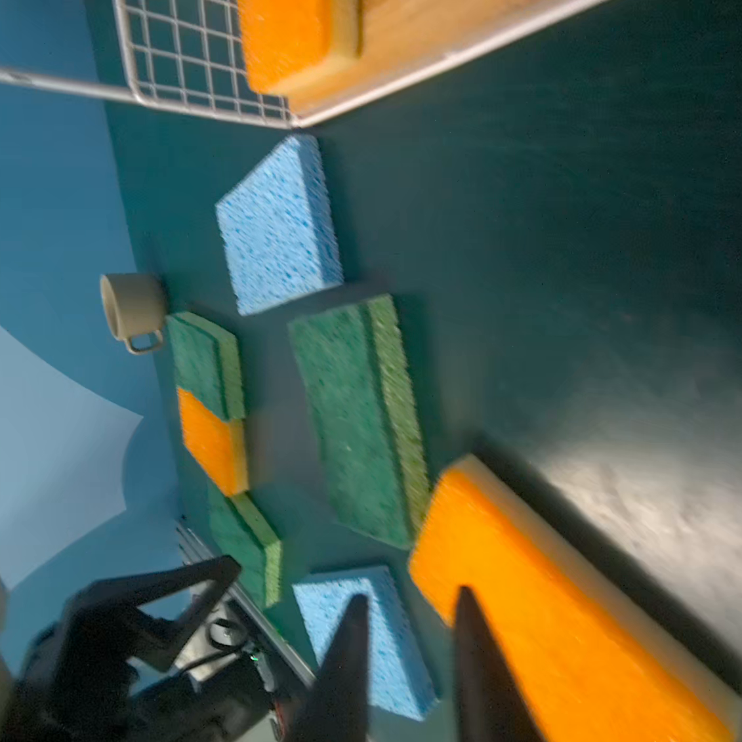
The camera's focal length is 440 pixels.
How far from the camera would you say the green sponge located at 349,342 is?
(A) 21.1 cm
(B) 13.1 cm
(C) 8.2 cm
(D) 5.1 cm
A
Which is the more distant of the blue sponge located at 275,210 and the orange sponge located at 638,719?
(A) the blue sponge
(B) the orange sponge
A
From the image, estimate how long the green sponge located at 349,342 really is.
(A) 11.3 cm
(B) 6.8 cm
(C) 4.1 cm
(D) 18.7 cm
A
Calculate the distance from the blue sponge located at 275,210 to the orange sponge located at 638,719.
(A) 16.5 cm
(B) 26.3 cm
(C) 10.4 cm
B
